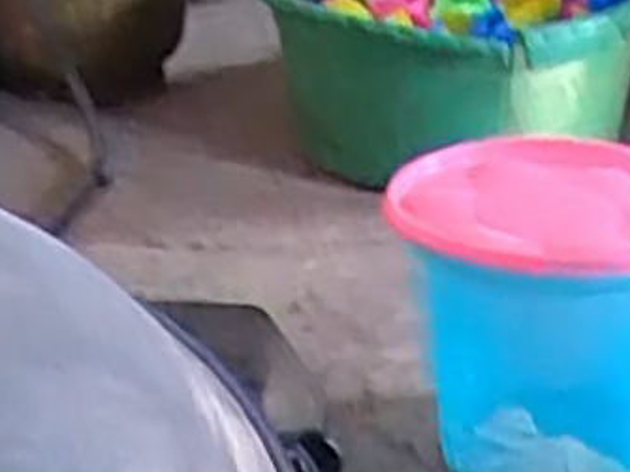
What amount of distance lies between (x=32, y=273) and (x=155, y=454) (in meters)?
0.086

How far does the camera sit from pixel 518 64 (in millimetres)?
1233

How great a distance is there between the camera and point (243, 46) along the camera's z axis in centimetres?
182.5

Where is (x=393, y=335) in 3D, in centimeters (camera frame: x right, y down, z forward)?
(6.5, 8.2, 108.0)

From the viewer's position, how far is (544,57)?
1.231 m

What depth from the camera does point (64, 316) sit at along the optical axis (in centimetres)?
35.8

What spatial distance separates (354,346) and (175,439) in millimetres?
743

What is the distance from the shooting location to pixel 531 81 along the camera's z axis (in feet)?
3.981

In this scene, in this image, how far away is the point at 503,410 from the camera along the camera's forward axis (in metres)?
0.930

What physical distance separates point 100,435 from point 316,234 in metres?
0.972

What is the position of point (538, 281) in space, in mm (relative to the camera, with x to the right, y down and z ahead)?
(131, 27, 774)

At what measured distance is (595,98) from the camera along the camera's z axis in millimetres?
1311

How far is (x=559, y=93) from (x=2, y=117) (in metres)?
0.607

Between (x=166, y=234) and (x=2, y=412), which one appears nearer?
(x=2, y=412)

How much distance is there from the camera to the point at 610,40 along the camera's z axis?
1255mm

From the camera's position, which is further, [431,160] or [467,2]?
[467,2]

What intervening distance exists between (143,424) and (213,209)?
1.028 metres

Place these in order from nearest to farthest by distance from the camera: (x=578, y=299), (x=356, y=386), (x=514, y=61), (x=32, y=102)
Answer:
(x=578, y=299)
(x=356, y=386)
(x=514, y=61)
(x=32, y=102)

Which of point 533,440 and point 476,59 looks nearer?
point 533,440

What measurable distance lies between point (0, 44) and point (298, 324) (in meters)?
0.547

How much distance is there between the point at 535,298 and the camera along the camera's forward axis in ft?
2.612

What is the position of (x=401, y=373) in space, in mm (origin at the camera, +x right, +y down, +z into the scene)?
(69, 109, 1041)

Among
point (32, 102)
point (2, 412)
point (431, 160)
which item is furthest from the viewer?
point (32, 102)
